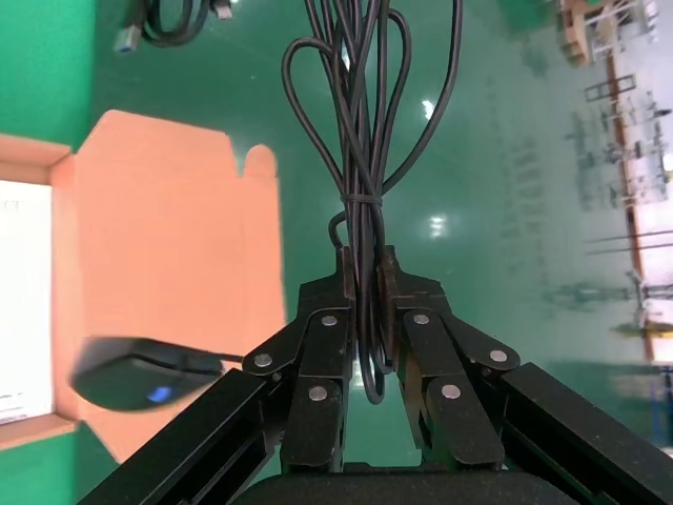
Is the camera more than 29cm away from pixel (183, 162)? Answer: Yes
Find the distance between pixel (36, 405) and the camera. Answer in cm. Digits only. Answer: 38.4
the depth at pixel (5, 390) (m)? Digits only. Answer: 0.371
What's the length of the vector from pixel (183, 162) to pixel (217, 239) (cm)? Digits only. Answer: 8.3
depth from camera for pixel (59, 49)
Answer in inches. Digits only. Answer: 17.7
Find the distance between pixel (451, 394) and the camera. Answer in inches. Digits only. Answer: 3.4
